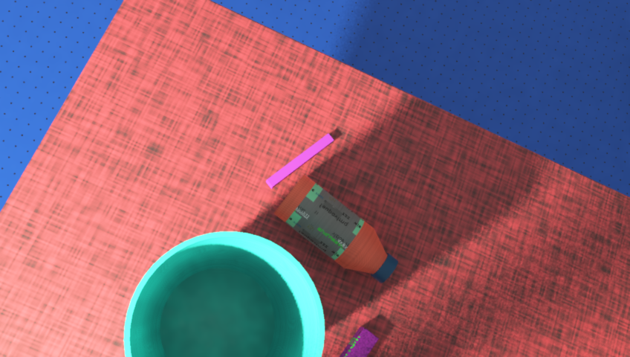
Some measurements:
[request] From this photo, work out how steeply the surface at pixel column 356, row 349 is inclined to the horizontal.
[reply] 0°
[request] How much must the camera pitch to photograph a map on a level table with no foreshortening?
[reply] 17°
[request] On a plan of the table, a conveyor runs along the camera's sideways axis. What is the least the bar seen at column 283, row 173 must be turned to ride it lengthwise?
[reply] 40°
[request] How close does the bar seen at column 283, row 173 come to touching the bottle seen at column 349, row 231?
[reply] 0.5 inches
